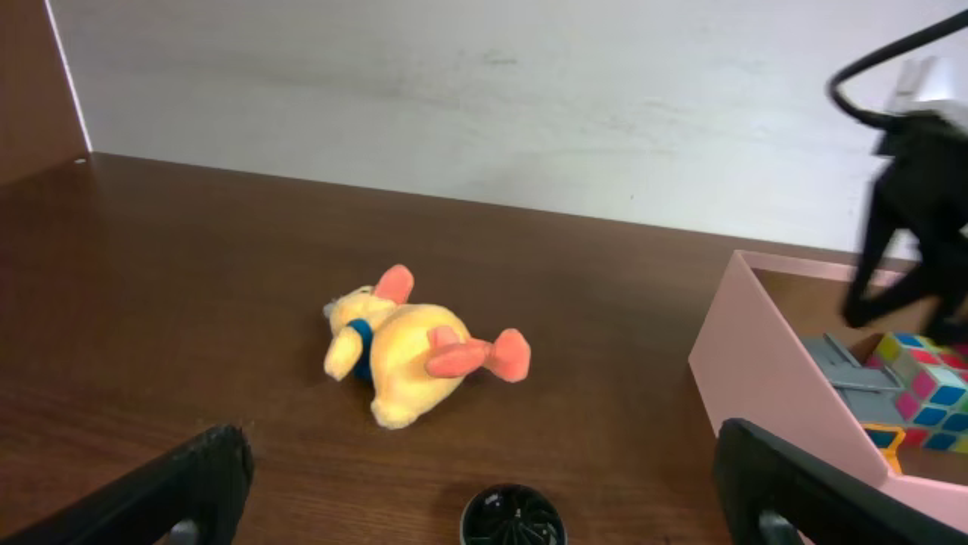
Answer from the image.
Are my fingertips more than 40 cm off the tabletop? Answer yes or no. No
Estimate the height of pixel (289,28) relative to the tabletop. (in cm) 17.7 cm
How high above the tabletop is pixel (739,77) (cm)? 18.3 cm
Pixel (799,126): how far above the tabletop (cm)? 14.1 cm
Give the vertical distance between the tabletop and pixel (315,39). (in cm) 16.8 cm
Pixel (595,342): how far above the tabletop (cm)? 0.0 cm
